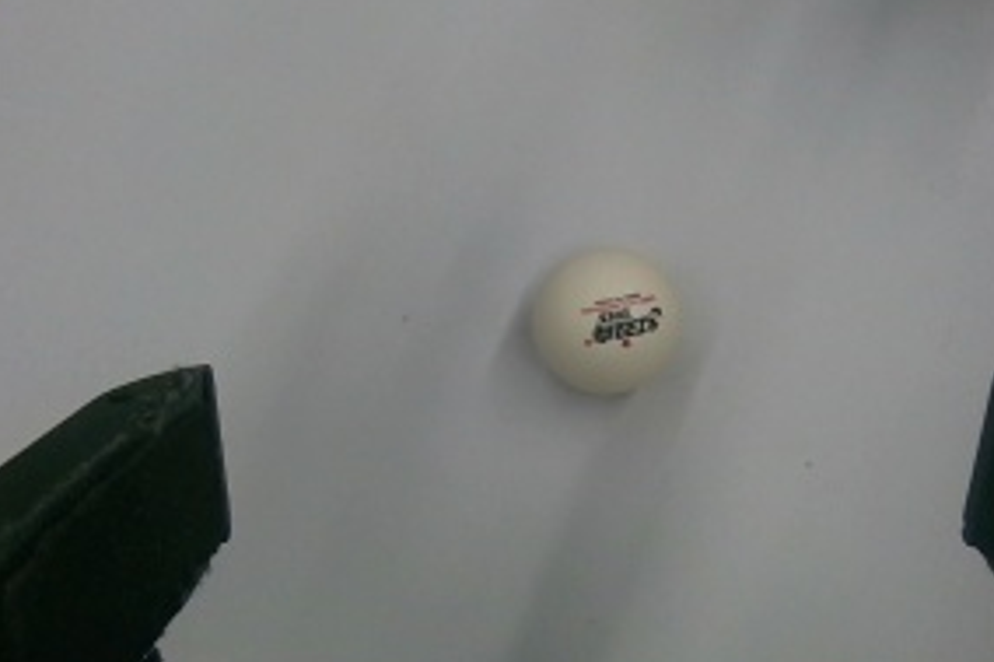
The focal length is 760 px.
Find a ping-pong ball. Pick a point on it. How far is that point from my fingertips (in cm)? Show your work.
Where the fingertips would meet: at (593, 394), depth ≈ 11.4 cm
Ping-pong ball: at (607, 320), depth ≈ 19.2 cm
Ahead = object depth - fingertip depth = 19.2 - 11.4 = 7.8 cm
Right of the fingertips ≈ 1.0 cm
Down from the fingertips ≈ -1.3 cm
Total distance = sqrt(ahead^2 + right^2 + down^2) = sqrt(7.8^2 + 1.0^2 + (-1.3)^2) = 8.0 cm
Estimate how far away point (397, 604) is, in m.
0.213
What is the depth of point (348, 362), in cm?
23.9
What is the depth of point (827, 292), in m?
0.231
